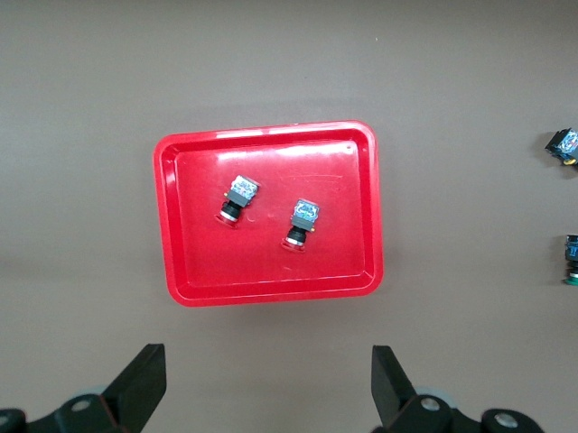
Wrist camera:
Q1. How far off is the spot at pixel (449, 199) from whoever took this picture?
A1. ~547 millimeters

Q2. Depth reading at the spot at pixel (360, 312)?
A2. ~568 millimeters

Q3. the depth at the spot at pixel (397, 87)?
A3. ~527 millimeters

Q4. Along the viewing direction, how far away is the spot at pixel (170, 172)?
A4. ~529 millimeters

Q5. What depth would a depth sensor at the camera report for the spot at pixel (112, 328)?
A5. ~576 millimeters

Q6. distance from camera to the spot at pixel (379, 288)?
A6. ~563 millimeters

